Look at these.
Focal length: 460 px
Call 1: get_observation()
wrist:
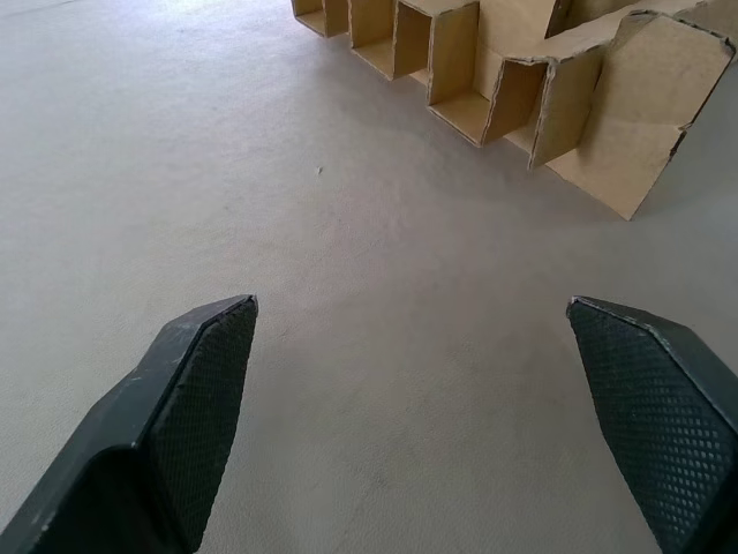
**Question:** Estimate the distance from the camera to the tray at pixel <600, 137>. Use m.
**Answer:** 0.138 m

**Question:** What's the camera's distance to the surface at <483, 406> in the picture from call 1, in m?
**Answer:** 0.101 m

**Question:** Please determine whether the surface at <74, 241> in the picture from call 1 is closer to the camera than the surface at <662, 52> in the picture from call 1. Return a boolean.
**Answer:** false

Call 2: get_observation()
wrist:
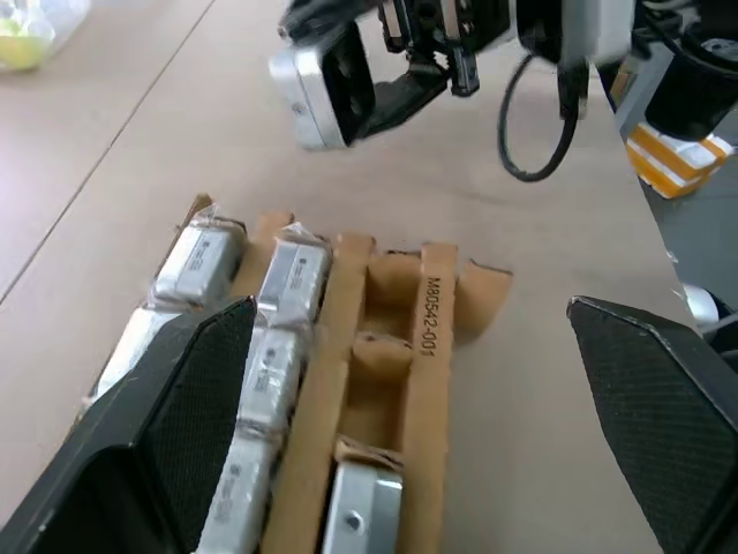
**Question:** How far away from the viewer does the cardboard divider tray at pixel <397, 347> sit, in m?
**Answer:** 0.191 m

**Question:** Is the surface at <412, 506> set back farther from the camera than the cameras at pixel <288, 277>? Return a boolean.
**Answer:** false

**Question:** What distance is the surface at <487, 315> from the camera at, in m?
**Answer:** 0.230 m

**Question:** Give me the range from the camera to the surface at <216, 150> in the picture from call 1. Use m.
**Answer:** 0.164 m

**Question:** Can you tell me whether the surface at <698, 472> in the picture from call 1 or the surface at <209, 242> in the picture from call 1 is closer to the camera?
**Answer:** the surface at <698, 472> in the picture from call 1

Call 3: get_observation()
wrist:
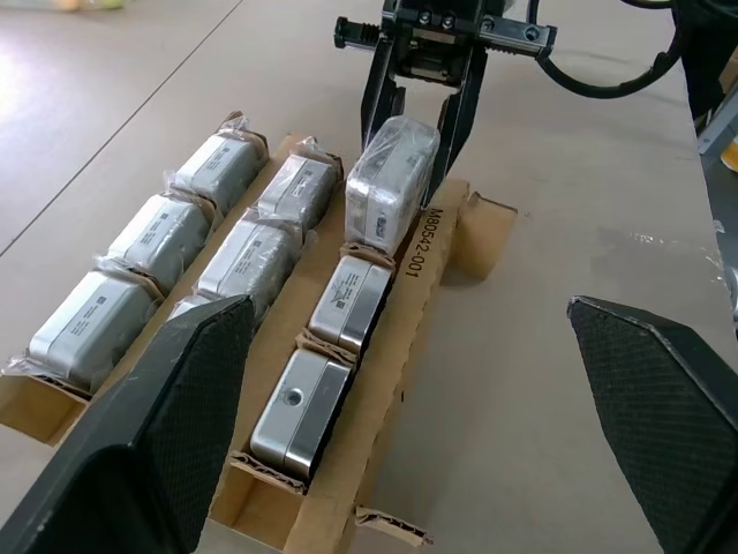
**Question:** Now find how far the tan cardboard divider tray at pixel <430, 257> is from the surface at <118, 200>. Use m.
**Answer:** 0.175 m

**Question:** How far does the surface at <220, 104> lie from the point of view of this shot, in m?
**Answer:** 0.305 m

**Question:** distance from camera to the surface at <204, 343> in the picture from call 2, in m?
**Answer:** 0.075 m

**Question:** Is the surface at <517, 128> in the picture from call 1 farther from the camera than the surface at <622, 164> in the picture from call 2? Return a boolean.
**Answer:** false

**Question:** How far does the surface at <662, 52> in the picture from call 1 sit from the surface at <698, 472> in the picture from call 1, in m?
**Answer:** 0.105 m

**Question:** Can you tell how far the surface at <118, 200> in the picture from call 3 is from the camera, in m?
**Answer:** 0.248 m

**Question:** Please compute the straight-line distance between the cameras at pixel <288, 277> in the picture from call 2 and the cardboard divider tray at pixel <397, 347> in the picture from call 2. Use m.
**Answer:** 0.057 m

